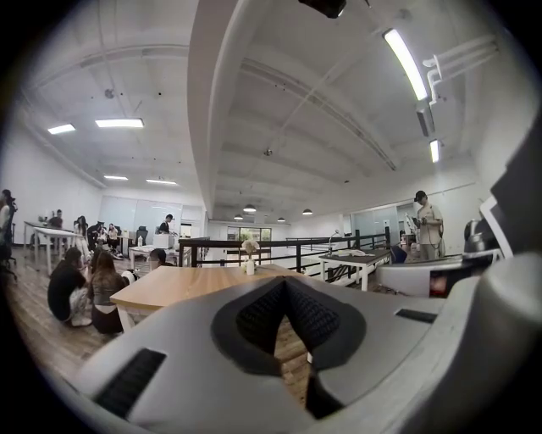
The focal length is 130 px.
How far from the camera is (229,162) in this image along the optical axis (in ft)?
13.54

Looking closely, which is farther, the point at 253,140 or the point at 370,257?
the point at 253,140

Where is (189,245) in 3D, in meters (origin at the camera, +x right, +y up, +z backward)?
(-0.961, -0.342, -1.205)

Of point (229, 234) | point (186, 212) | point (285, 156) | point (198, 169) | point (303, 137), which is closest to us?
point (198, 169)

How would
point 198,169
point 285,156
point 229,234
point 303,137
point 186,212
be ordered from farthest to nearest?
point 229,234, point 186,212, point 285,156, point 303,137, point 198,169

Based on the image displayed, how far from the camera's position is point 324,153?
3.61 metres

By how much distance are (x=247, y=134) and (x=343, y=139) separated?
2577mm

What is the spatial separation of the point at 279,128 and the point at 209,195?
2586 mm

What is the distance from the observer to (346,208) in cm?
567.6

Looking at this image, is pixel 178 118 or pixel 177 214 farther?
pixel 177 214

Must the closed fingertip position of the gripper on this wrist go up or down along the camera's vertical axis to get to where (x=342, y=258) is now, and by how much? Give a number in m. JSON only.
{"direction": "down", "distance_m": 0.572}

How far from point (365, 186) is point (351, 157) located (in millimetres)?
2053

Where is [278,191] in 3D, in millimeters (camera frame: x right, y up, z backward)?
(28, 1189, -6547)

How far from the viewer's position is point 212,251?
224.84 inches

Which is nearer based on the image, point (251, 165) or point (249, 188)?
point (251, 165)

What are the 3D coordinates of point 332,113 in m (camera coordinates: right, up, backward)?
(1.070, 1.978, -2.002)

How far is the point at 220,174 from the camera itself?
4.74m

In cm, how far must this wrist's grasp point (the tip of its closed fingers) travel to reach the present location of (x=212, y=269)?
123.4

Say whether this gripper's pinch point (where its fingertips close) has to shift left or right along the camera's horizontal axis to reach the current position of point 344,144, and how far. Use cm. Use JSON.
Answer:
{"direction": "right", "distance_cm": 191.9}

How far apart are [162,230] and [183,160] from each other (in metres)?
2.60

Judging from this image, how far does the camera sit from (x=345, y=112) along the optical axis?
1969 mm

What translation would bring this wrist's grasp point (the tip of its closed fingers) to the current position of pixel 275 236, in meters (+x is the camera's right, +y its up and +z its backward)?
(-0.114, -1.125, -6.609)

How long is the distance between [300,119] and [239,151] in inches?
81.45

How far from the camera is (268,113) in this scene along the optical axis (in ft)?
7.58

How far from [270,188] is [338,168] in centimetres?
322.2

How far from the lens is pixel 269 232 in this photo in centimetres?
667.4

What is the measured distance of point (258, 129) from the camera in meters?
2.71
